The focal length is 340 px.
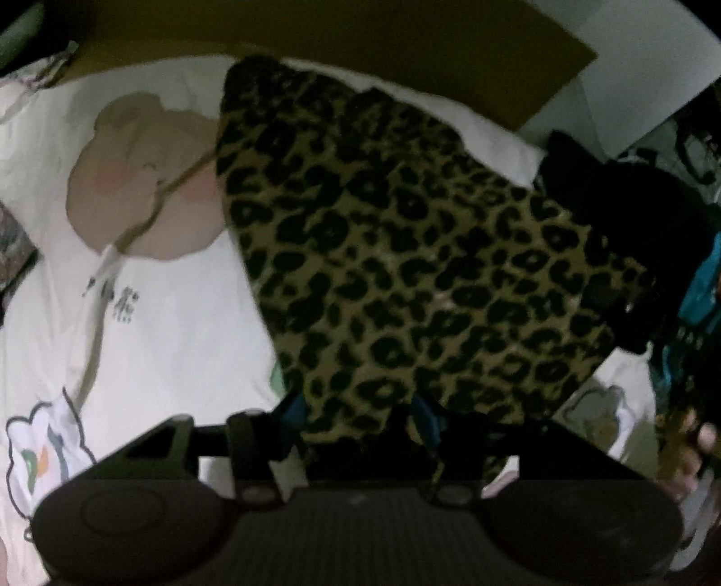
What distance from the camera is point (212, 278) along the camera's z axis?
0.20m

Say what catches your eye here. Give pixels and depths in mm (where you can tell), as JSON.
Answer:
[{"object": "leopard-print garment", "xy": [405, 252]}, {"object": "white bed sheet", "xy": [180, 325], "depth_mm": 191}]

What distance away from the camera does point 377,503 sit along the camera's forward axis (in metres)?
0.06

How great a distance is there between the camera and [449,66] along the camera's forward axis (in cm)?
34.0

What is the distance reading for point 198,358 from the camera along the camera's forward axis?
0.623 feet

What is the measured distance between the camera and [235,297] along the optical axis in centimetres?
20.7

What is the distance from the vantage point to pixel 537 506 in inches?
1.98

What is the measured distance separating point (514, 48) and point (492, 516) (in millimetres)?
460

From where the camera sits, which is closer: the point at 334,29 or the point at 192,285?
the point at 192,285

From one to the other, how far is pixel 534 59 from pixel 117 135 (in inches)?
18.71

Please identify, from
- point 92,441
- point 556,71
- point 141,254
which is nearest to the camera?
point 92,441

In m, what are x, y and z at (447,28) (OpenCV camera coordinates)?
(0.108, -0.338, 0.287)

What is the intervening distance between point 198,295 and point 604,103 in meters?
0.55

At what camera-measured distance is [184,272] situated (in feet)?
0.66

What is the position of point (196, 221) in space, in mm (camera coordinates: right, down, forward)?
(-115, -62, 214)

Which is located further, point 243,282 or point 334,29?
point 334,29

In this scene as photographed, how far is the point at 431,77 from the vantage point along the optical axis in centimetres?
36.2

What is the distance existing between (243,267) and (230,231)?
0.03 metres
